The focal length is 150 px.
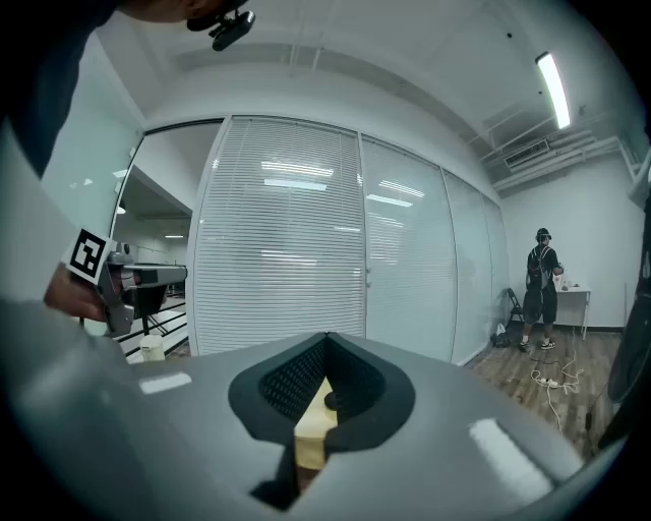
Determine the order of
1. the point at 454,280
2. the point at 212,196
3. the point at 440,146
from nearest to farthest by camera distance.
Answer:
the point at 212,196 < the point at 454,280 < the point at 440,146

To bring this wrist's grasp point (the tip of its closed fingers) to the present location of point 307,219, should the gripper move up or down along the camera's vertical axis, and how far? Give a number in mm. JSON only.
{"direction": "up", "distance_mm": 333}

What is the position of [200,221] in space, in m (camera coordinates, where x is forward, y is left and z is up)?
(0.889, 0.884, 0.258)

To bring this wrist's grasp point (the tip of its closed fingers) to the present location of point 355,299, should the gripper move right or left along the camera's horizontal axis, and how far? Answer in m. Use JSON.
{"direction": "right", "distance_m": 0.220}

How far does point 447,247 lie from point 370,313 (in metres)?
1.24

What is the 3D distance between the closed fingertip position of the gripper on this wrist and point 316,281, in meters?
0.94

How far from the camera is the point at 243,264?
939 millimetres

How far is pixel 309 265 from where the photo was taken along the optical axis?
1046 mm

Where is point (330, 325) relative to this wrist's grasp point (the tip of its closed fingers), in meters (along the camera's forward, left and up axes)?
(0.917, -0.031, -0.417)

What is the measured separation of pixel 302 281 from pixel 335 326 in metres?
0.39

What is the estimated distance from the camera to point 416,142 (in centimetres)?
163.6

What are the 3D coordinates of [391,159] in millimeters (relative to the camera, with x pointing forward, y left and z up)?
(1441, -705, 1081)

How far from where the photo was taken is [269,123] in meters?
1.12

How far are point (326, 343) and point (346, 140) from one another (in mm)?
1730

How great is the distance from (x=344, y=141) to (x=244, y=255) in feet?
4.53

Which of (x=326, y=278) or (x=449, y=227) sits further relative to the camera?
(x=449, y=227)

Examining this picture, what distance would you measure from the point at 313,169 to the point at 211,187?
820 millimetres

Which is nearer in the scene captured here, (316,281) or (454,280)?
(316,281)

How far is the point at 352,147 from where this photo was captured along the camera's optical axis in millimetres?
1309

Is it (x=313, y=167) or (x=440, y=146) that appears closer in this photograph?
(x=313, y=167)

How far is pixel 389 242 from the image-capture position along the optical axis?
4.109ft

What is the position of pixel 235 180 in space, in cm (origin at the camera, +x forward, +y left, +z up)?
(99.1, 68.8, 58.5)

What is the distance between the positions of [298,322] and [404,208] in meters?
1.38

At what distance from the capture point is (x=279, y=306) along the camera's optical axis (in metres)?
0.96

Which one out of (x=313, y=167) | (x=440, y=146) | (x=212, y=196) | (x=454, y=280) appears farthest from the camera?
(x=440, y=146)

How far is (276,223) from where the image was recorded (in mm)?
1027

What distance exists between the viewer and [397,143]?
4.809ft
